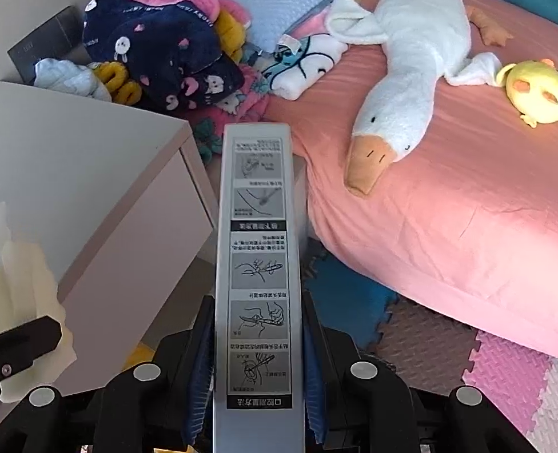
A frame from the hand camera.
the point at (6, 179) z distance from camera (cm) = 31
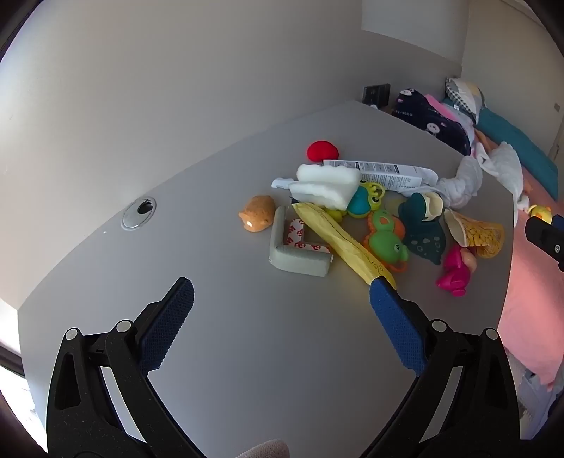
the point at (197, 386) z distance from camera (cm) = 14
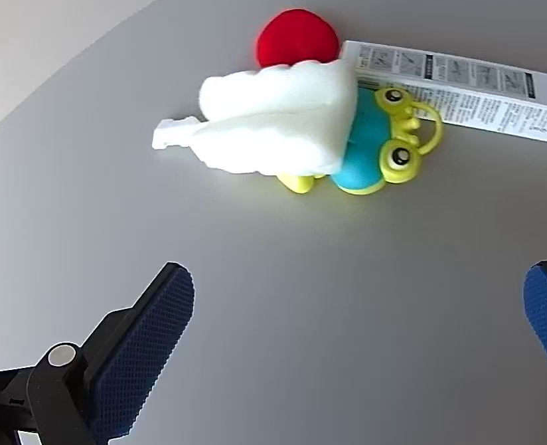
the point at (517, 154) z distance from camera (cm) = 19
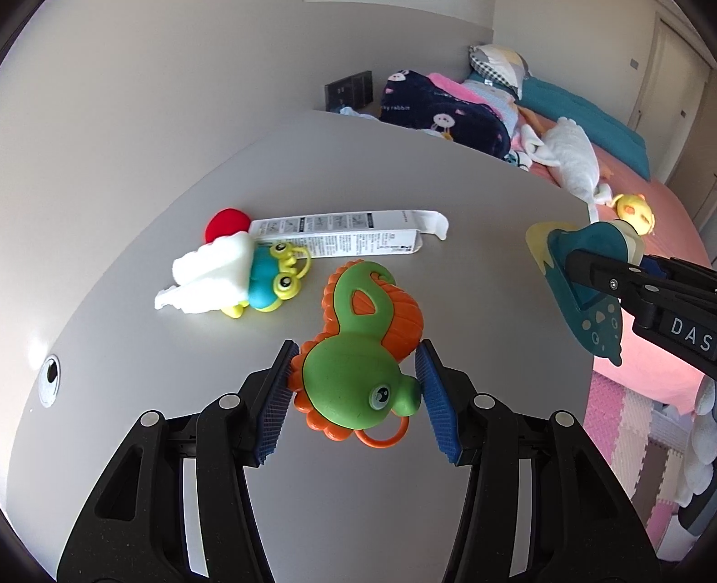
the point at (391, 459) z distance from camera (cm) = 15
